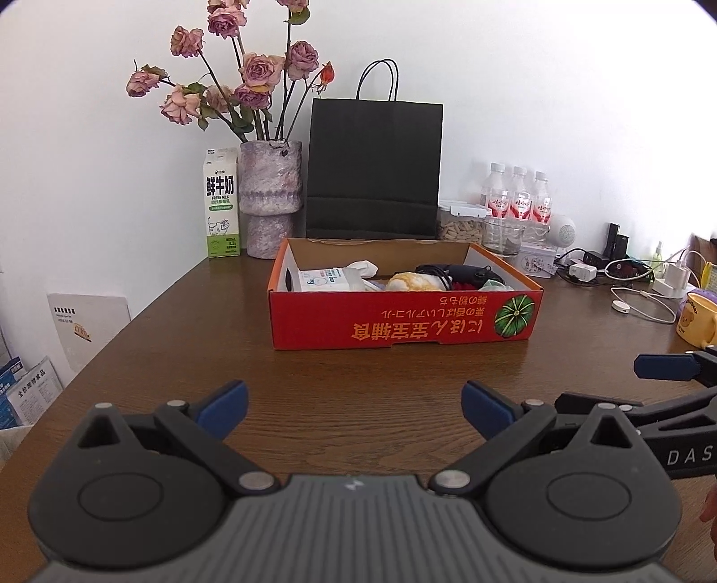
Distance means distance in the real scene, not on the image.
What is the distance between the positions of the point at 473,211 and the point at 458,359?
384mm

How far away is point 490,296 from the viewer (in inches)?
14.37

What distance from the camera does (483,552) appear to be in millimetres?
39

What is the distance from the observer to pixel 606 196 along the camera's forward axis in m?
0.714

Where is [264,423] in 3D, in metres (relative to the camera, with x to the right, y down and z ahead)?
(-0.077, 0.104, 0.263)

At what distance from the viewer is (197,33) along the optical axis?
16.14 inches

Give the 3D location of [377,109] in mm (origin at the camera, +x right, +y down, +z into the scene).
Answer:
(43, -369, 570)

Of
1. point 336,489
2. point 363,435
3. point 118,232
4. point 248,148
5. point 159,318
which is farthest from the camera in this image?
point 118,232

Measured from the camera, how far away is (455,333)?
0.382 m

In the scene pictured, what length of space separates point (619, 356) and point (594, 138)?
2.136 ft

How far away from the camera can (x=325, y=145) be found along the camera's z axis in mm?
596

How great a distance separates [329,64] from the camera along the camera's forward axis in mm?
446

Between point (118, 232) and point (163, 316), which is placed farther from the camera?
point (118, 232)

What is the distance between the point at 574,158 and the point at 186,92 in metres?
0.899

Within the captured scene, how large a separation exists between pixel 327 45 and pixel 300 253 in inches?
19.58

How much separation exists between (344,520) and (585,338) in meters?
0.497

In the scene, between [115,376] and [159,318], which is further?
[159,318]

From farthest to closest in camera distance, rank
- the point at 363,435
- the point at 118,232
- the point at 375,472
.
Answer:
the point at 118,232, the point at 363,435, the point at 375,472

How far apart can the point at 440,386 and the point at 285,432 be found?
0.515ft

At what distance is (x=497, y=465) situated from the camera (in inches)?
2.46

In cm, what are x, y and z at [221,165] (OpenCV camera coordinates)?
(-27.7, -28.0, 61.4)

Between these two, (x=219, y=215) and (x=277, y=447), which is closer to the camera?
(x=277, y=447)

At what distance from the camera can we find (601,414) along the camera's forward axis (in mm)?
73
